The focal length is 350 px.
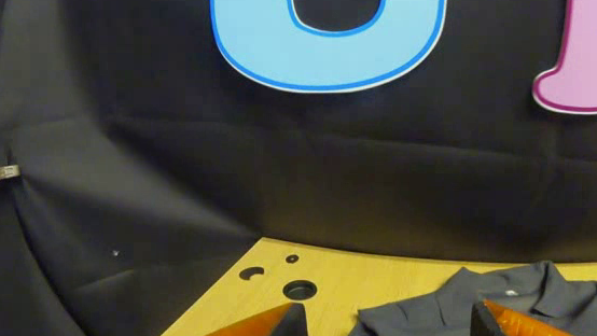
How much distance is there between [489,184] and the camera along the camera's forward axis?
1.304 ft

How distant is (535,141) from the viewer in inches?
13.39

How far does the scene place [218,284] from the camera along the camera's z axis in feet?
1.850

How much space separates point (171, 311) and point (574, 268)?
80.5 centimetres

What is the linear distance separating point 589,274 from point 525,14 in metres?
0.479

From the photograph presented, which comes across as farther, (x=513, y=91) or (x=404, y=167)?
(x=404, y=167)

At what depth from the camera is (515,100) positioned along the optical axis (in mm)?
326

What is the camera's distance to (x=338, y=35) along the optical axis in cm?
36.5

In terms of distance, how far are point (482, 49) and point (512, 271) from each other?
385 mm

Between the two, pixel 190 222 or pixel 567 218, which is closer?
pixel 567 218

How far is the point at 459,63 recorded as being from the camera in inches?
13.05

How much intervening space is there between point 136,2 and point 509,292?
0.769m

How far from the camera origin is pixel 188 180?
2.006 ft

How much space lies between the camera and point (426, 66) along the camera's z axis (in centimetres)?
34.9

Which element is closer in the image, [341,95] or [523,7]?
[523,7]

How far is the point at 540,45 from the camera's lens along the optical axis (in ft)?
0.928

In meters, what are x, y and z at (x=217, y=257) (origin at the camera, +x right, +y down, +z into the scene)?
(-0.177, 0.208, 0.686)

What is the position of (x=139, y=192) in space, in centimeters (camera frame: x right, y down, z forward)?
(-32.0, 5.5, 63.5)

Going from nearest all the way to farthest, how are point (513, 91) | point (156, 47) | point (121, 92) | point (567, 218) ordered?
point (513, 91) → point (567, 218) → point (156, 47) → point (121, 92)

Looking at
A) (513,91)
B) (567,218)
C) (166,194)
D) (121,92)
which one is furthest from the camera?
(166,194)

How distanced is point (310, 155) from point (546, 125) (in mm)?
314

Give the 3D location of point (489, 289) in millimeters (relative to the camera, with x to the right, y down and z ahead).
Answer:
(269, 210, 422)

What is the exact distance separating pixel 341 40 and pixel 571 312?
0.517 metres
